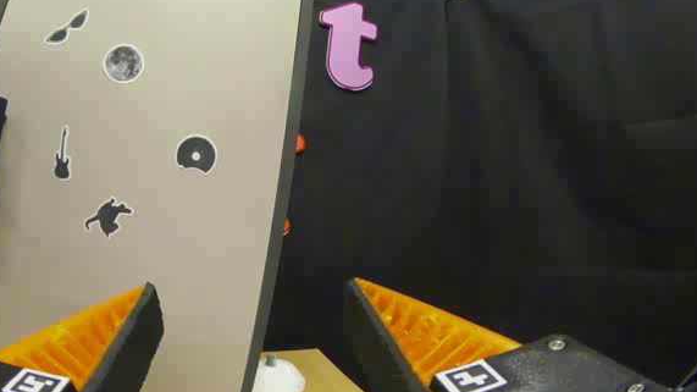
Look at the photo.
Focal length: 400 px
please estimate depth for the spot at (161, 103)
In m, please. 0.379 m
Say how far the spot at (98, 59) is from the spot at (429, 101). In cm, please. 105.1 cm
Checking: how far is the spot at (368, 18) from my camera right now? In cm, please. 106.1 cm
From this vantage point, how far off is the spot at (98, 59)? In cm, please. 33.7 cm
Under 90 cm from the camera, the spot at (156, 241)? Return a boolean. true
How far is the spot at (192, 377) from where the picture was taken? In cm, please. 44.0 cm
